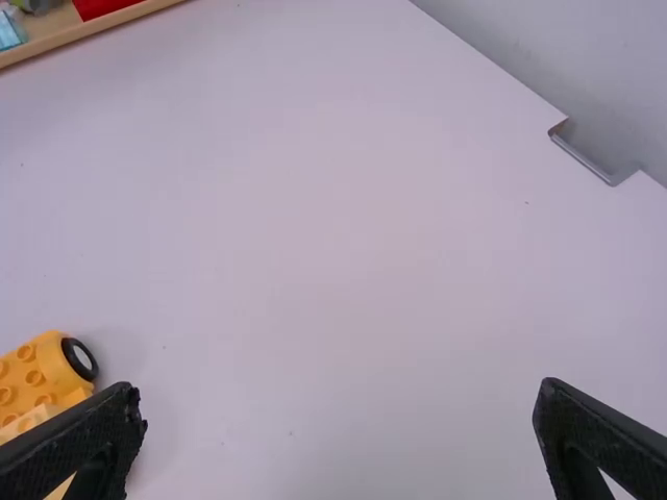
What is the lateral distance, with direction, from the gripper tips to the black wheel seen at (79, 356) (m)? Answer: 0.143m to the left
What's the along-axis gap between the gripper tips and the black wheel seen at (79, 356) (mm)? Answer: approx. 107mm
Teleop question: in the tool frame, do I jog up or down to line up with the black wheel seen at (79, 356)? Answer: down
